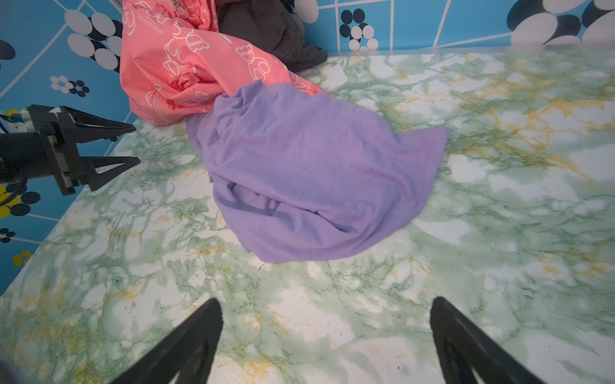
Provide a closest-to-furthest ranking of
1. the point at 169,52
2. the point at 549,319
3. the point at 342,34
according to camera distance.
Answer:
1. the point at 549,319
2. the point at 169,52
3. the point at 342,34

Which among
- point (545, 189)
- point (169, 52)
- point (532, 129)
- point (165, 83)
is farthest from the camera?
point (165, 83)

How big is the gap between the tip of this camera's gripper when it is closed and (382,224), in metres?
0.20

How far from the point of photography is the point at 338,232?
10.95 inches

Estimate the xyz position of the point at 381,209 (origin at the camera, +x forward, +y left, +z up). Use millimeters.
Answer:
(282, -77, -29)

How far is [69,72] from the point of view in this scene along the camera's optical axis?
0.53 meters

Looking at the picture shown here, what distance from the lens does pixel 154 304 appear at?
1.058 ft

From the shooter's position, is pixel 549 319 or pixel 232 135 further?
pixel 232 135

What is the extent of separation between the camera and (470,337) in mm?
69

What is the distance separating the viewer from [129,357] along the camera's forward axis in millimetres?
300

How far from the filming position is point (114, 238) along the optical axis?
401 millimetres

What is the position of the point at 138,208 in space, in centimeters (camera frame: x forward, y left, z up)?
(41.7, 35.7, -4.1)

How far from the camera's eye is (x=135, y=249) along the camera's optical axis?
1.231 feet

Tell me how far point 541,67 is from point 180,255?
0.62 m

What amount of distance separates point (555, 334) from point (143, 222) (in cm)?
58.8

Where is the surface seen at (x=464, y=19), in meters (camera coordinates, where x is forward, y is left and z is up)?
(0.374, -0.246, 0.272)

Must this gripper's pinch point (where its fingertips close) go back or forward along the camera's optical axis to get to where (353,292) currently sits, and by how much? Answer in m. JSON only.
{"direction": "forward", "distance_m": 0.166}

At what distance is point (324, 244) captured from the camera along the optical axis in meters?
0.28

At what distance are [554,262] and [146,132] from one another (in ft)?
2.48

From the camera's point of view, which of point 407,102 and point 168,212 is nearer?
point 407,102

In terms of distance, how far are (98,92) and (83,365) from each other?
2.008 feet

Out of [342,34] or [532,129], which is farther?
[342,34]

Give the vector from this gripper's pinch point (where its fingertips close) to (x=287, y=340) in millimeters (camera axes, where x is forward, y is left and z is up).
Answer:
(162, 40, -123)

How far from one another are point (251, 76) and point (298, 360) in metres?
0.42

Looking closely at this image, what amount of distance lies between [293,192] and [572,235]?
1.055ft

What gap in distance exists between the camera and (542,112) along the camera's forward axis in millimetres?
294

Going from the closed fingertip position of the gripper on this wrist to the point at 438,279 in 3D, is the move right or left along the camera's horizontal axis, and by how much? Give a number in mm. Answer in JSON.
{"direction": "right", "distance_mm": 132}
